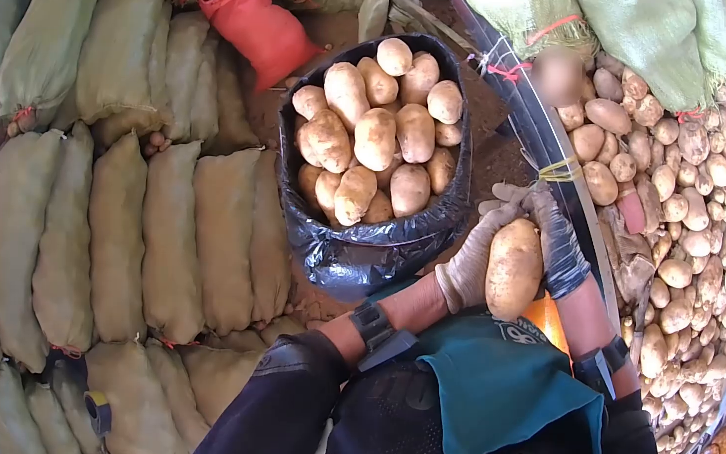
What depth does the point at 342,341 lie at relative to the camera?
12.51 inches

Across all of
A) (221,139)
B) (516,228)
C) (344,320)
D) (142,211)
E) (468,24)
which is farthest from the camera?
(221,139)

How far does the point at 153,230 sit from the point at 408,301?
0.927 meters

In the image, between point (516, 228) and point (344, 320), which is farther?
point (344, 320)

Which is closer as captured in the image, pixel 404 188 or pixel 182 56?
pixel 404 188

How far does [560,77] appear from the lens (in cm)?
37.9

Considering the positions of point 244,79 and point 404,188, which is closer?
point 404,188

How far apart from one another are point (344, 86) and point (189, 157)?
72.1cm

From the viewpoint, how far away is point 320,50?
1280 mm

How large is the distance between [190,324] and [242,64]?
1230mm

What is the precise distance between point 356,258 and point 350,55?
0.419 metres

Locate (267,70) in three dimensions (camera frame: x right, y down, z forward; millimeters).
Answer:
(-440, -688, 1186)

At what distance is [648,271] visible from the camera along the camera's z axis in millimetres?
377

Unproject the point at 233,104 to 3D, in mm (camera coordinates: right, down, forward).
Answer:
(-614, -556, 1242)

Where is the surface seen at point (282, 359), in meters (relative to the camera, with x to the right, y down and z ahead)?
(-0.084, 0.136, 0.285)

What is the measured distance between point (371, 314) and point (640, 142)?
1.782 ft

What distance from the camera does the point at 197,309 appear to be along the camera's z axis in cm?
89.0

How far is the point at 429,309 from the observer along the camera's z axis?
33.8 centimetres

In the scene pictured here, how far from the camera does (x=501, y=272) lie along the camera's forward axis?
30.3cm

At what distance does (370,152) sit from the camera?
1.692ft

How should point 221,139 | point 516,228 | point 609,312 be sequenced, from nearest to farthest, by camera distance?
point 516,228
point 609,312
point 221,139

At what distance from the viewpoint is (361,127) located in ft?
1.692

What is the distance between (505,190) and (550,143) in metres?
0.184
